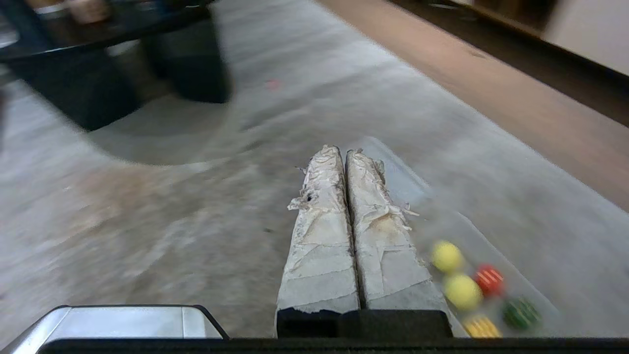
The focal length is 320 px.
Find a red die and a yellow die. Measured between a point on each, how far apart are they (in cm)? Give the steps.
Red die: at (489, 280), depth ≈ 65.1 cm
Yellow die: at (481, 326), depth ≈ 59.7 cm
Difference in the image plane ≈ 8.5 cm
Depth difference = 65.1 - 59.7 = 5.4 cm
Total distance = √(difference in the image plane² + depth difference²) = √(8.5² + 5.4²) = 10.1 cm
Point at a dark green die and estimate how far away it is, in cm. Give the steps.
Position in the image: (521, 313)
Opposite edges: (507, 325), (530, 302)
Apparent span = √((530 - 507)² + (325 - 302)²) = 33 px
Actual span ≈ 6.5 cm
Distance = focal length × actual span / apparent span = 320 × 6.5 / 33 = 63.0 cm
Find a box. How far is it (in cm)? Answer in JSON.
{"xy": [471, 231], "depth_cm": 77.9}
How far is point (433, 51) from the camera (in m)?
1.326
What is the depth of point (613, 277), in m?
0.686
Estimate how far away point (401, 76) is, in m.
1.225
